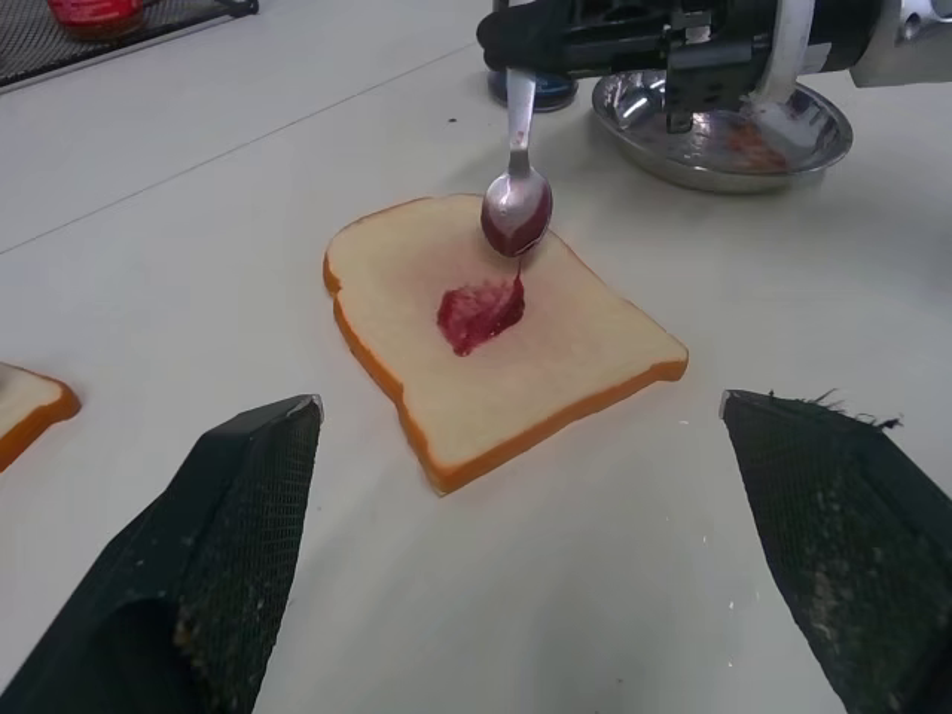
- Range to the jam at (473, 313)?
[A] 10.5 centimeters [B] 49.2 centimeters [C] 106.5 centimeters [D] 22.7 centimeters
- [D]
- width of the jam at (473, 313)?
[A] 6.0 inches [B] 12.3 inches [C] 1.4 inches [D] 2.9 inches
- [C]
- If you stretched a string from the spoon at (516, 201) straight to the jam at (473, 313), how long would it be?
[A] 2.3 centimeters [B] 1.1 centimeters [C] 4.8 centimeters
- [C]
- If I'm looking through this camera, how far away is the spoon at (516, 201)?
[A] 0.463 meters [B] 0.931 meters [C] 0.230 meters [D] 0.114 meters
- [C]
